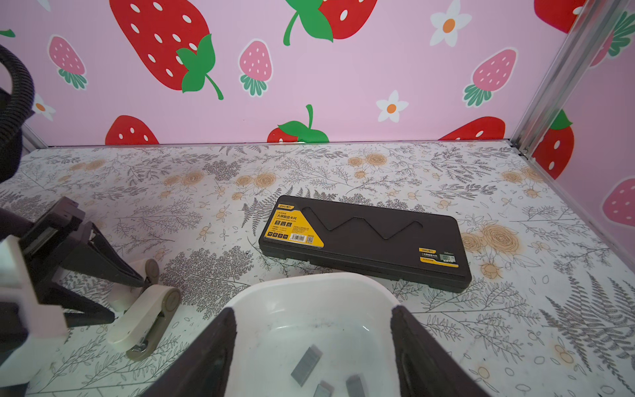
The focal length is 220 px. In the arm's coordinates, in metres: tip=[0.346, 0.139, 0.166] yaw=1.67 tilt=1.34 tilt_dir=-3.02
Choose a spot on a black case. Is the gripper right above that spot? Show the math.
Black case: pixel (371, 241)
Spot straight below the gripper: below the picture
Gap right in the picture ≈ 0.066 m
Gap up in the picture ≈ 0.134 m
Picture right, in the arm's axes = (cos(yaw), sin(yaw)) = (cos(1.67), sin(1.67)) = (-0.099, 0.995)
Picture up, in the arm's axes = (-sin(yaw), cos(yaw)) = (-0.995, -0.099)
Move = gap right × picture right + gap up × picture up = 0.066 × (-0.099, 0.995) + 0.134 × (-0.995, -0.099) = (-0.140, 0.052) m
New position = tip + move = (0.346, 0.139) + (-0.140, 0.052) = (0.206, 0.191) m
Distance to move = √((-0.140)² + 0.052²) = 0.149 m
Lined up (within 0.02 m)? 0.149 ≥ 0.02, so no
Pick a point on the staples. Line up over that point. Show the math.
Staples: pixel (307, 364)
Spot straight below the gripper: below the picture
Gap right in the picture ≈ -0.015 m
Gap up in the picture ≈ 0.023 m
Picture right, in the arm's axes = (cos(yaw), sin(yaw)) = (cos(1.67), sin(1.67)) = (-0.099, 0.995)
Picture up, in the arm's axes = (-sin(yaw), cos(yaw)) = (-0.995, -0.099)
Move = gap right × picture right + gap up × picture up = -0.015 × (-0.099, 0.995) + 0.023 × (-0.995, -0.099) = (-0.021, -0.017) m
New position = tip + move = (0.346, 0.139) + (-0.021, -0.017) = (0.325, 0.122) m
Distance to move = √((-0.021)² + (-0.017)²) = 0.027 m
Lined up before the move (within 0.02 m)? 0.027 ≥ 0.02, so no
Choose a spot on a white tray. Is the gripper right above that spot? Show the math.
White tray: pixel (309, 278)
Spot straight below the gripper: below the picture
Gap right in the picture ≈ -0.008 m
Gap up in the picture ≈ 0.070 m
Picture right, in the arm's axes = (cos(yaw), sin(yaw)) = (cos(1.67), sin(1.67)) = (-0.099, 0.995)
Picture up, in the arm's axes = (-sin(yaw), cos(yaw)) = (-0.995, -0.099)
Move = gap right × picture right + gap up × picture up = -0.008 × (-0.099, 0.995) + 0.070 × (-0.995, -0.099) = (-0.069, -0.015) m
New position = tip + move = (0.346, 0.139) + (-0.069, -0.015) = (0.277, 0.124) m
Distance to move = √((-0.069)² + (-0.015)²) = 0.071 m
Lined up (within 0.02 m)? 0.071 ≥ 0.02, so no
